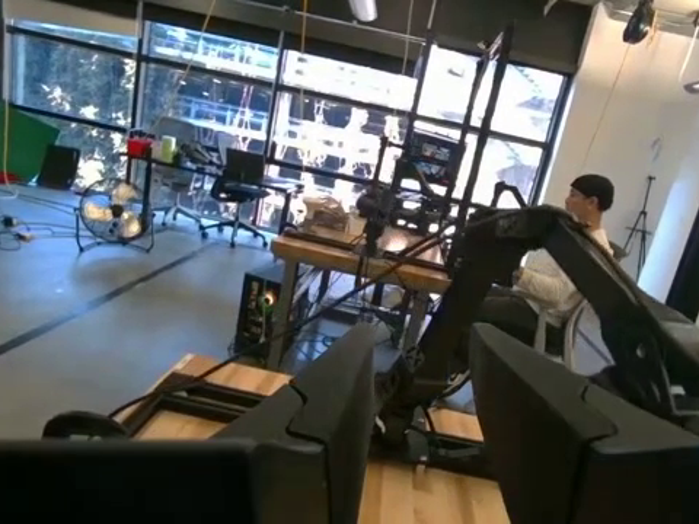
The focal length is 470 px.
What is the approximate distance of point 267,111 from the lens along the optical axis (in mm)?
4619

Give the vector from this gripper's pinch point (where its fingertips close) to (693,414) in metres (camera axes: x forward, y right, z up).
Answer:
(0.234, 0.249, -0.098)

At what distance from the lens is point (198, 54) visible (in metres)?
4.633

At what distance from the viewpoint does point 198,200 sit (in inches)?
183.84

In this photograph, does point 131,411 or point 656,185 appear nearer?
point 131,411

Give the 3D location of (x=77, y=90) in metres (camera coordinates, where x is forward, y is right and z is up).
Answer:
(4.836, -2.678, 1.692)

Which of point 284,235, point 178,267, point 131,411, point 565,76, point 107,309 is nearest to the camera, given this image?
point 131,411

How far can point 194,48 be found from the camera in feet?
15.193

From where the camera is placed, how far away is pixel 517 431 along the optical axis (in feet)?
0.252

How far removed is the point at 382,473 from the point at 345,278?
8.796 feet

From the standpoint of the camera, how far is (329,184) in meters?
4.631

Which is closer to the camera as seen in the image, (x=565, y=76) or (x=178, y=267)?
(x=178, y=267)

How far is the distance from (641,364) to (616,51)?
4.705 m

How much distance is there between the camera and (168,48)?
466.7cm

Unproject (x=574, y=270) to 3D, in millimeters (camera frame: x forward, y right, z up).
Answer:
(442, 218, -8)

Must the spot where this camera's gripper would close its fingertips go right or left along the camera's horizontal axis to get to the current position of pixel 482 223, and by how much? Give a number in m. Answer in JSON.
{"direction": "right", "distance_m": 0.140}

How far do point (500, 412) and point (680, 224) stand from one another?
4.684m

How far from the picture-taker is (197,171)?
13.921ft

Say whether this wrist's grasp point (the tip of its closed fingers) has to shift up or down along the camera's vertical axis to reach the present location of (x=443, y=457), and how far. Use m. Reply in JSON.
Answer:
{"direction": "down", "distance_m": 0.285}

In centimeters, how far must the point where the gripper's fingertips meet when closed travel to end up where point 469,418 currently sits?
83.3

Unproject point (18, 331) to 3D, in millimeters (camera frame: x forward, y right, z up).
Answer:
(2540, -1711, -359)

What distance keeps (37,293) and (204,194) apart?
6.254 ft

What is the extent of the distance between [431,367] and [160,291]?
3.020 meters

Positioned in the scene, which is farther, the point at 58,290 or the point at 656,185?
the point at 656,185

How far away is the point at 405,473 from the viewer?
0.699 m

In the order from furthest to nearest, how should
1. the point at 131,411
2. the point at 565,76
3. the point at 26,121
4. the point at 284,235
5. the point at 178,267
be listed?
the point at 26,121, the point at 565,76, the point at 178,267, the point at 284,235, the point at 131,411

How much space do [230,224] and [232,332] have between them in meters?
2.095
